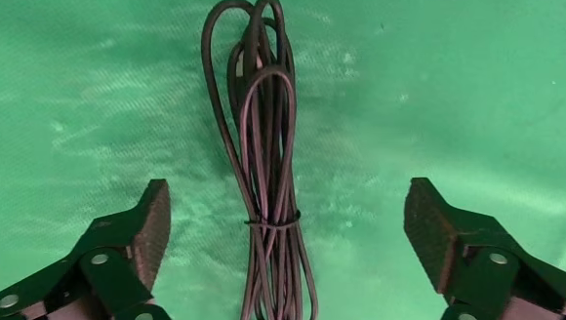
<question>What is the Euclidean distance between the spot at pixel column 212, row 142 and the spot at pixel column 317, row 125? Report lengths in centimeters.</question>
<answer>4.3 centimeters</answer>
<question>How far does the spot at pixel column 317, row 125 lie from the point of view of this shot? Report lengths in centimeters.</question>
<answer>Close to 17.2 centimeters.</answer>
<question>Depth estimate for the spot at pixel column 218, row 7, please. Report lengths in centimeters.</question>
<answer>It's 14.8 centimeters away.</answer>
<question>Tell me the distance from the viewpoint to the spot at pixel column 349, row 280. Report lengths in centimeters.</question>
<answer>Maybe 19.5 centimeters.</answer>
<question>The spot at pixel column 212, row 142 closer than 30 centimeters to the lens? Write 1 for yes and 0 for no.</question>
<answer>1</answer>
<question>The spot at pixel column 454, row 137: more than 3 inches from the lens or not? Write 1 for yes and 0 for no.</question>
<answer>1</answer>
